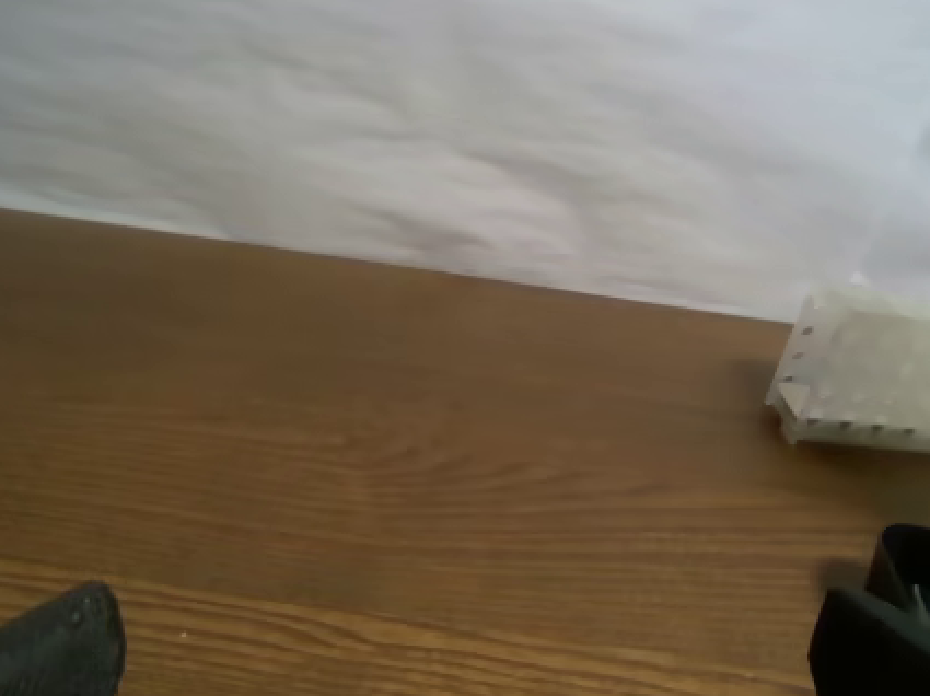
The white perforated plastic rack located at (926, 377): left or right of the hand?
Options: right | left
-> right
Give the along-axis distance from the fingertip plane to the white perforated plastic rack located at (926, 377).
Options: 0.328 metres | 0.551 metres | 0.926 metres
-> 0.328 metres
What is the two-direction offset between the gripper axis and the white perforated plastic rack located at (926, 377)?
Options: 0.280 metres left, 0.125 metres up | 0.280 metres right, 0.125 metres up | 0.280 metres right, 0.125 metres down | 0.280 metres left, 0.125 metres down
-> 0.280 metres right, 0.125 metres down
